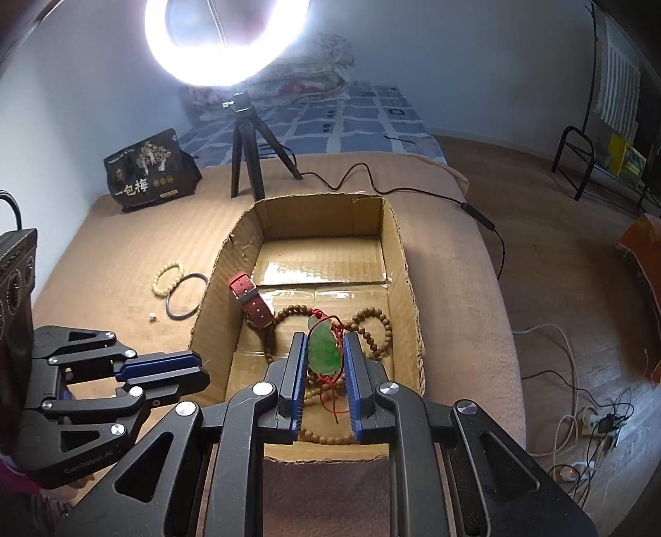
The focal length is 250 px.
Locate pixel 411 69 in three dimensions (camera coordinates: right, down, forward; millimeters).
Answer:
(498, -1187, 1048)

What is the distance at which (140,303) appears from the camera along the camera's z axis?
29.7cm

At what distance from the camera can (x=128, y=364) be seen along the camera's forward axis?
11.2 cm

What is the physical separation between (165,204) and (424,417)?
586 mm

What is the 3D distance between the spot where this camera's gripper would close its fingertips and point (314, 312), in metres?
0.127

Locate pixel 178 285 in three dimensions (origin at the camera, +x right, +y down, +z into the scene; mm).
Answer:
(-203, 15, 311)

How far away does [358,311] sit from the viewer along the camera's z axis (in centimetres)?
25.4

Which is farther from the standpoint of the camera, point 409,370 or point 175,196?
point 175,196

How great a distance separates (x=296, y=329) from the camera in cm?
25.0

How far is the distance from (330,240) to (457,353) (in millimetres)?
202

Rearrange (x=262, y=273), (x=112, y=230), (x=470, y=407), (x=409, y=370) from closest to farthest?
(x=470, y=407), (x=409, y=370), (x=262, y=273), (x=112, y=230)

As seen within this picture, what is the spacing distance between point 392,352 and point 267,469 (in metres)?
0.156

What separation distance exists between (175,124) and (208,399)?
1197 mm

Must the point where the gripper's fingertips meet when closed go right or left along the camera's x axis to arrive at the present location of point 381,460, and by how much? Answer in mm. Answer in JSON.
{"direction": "right", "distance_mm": 46}

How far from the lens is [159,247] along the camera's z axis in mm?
373

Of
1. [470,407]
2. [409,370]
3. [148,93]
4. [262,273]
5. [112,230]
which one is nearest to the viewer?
[470,407]

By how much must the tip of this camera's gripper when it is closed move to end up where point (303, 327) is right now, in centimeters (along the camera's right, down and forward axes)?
(-2.3, 1.7, 12.1)

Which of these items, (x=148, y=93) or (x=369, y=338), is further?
(x=148, y=93)

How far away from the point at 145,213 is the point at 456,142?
161.3 centimetres

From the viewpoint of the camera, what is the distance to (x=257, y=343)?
0.243m

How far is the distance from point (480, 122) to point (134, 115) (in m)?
1.856

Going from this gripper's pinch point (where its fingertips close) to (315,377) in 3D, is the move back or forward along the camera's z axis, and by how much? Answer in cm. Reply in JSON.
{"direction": "forward", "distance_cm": 7.9}

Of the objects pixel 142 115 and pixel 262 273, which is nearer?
pixel 262 273

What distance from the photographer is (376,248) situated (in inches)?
11.95

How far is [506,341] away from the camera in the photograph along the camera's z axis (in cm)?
22.3

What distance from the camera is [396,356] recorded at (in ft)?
0.683

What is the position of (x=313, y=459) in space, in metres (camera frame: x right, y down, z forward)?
(-0.007, 0.111, 0.124)
